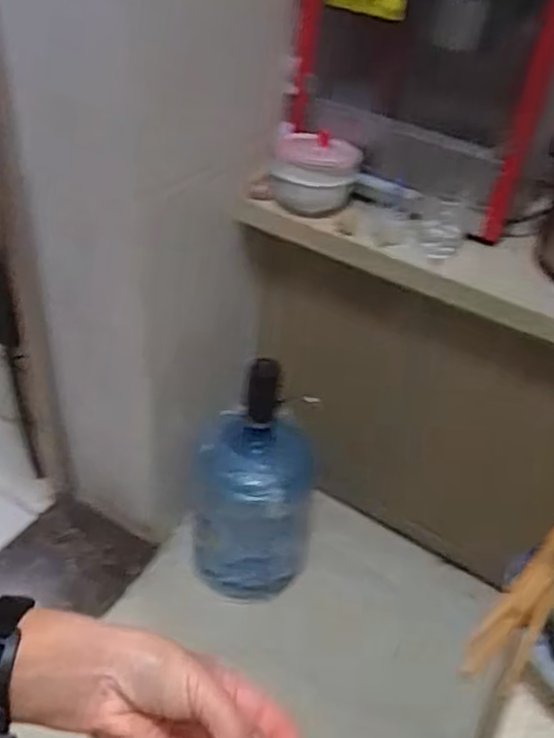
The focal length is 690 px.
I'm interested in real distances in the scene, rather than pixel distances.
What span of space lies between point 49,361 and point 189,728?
1353mm

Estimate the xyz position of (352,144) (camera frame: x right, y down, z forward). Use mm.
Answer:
(140, -419, 1263)

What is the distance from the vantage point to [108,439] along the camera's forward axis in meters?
1.688

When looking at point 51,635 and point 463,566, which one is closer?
point 51,635

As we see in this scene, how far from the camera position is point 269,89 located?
4.240 feet

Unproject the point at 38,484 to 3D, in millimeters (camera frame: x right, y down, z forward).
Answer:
(-605, 291, 1748)

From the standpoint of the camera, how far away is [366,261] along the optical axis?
1.210 metres

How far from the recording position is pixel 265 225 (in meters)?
1.293

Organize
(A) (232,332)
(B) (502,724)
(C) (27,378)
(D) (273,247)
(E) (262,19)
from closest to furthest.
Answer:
1. (B) (502,724)
2. (E) (262,19)
3. (D) (273,247)
4. (A) (232,332)
5. (C) (27,378)

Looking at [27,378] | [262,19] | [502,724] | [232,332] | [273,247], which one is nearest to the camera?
[502,724]

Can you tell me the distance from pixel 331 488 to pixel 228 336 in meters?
0.504

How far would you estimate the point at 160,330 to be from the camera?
1.582 m

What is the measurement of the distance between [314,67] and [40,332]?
0.853m

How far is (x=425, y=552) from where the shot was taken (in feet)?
5.558

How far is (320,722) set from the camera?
1.421 metres

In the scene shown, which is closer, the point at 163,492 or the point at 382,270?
the point at 382,270

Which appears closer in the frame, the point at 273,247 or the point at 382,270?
the point at 382,270

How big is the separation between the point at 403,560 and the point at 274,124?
3.458 ft

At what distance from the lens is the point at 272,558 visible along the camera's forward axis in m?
1.474

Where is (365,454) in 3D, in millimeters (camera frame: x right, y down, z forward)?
(209, 201, 1647)

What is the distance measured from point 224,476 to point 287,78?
768 mm

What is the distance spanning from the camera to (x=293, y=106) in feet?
4.209

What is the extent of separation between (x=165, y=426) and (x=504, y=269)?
0.886m
